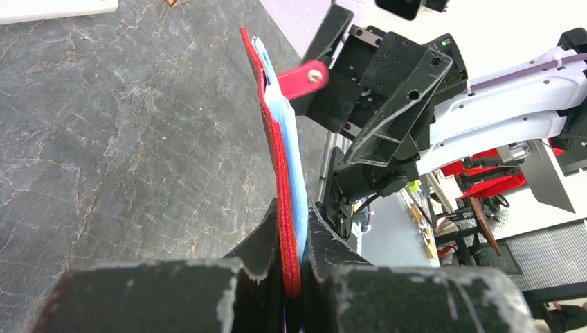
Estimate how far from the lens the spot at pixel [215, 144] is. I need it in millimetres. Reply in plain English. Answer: In camera coordinates, the spot at pixel [215, 144] has a depth of 343mm.
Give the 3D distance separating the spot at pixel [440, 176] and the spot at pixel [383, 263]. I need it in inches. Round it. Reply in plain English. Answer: Going straight from the spot at pixel [440, 176] to the spot at pixel [383, 263] covers 38in.
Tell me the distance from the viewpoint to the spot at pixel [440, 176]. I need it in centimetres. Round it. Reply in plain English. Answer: The spot at pixel [440, 176] appears at a camera distance of 139cm.
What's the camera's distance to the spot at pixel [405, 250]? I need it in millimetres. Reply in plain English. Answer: Measured from the camera, the spot at pixel [405, 250] is 717mm away.
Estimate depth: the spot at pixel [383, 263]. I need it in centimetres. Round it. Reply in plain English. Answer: The distance between the lens and the spot at pixel [383, 263] is 59cm.
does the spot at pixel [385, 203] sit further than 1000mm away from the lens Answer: No.
